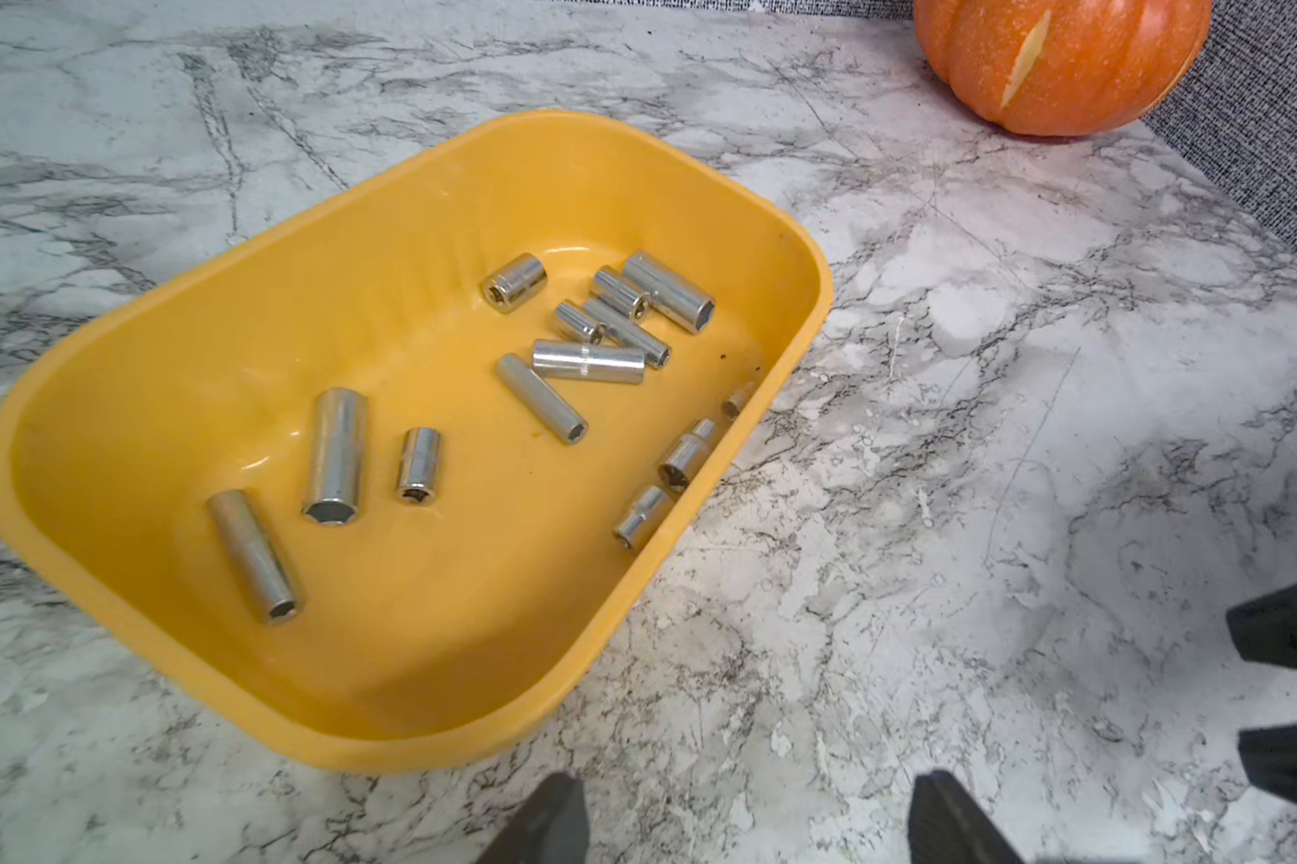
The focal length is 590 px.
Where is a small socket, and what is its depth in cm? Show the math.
Pixel: (516, 283)
Edges: (487, 302), (542, 264)
Apparent size = √((542 - 487)² + (302 - 264)²) = 67 px
True size ≈ 2.9 cm
Depth = focal length · true size / apparent size = 590 · 2.9 / 67 = 25.5 cm
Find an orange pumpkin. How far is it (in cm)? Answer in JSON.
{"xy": [1059, 11], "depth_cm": 39.5}
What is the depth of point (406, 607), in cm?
19.4
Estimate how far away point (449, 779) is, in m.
0.175
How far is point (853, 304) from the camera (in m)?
0.329
